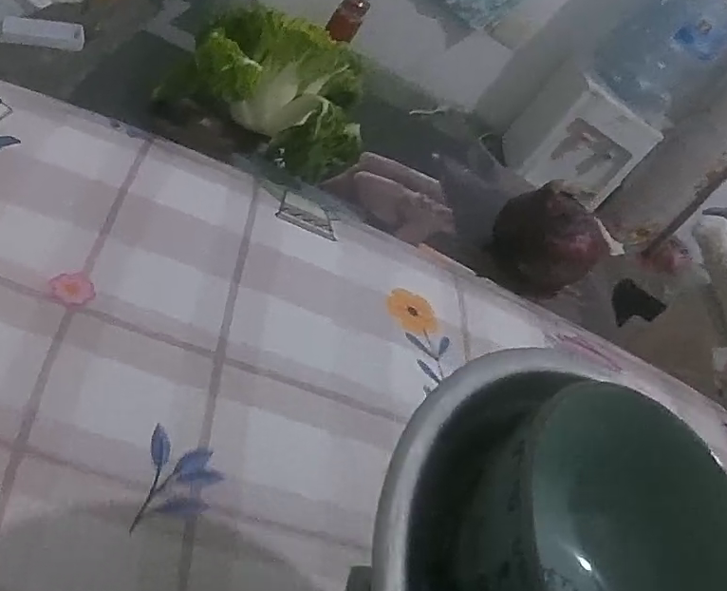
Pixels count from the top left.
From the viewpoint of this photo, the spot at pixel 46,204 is 0.34 m away.
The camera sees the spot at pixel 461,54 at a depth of 1.97 m.
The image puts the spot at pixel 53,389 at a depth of 0.28 m.
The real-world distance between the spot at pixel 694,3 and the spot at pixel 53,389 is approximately 1.80 m.
